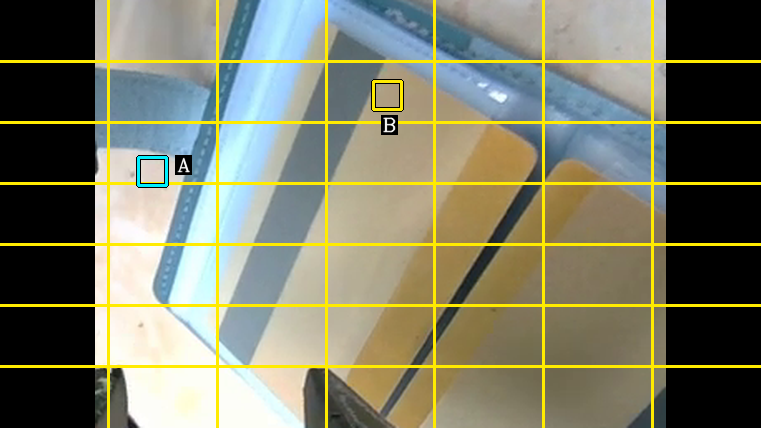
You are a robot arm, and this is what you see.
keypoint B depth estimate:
15 centimetres
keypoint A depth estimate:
21 centimetres
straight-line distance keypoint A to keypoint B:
9 centimetres
